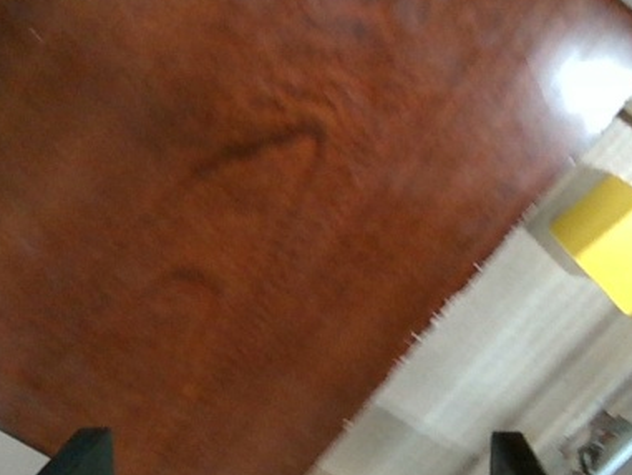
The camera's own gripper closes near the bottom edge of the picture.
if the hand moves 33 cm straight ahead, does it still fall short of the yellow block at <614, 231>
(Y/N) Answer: N
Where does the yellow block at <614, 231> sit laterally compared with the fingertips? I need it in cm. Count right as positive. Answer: 15.1
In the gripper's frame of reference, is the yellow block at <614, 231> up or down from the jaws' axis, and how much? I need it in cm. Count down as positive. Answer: -4.2
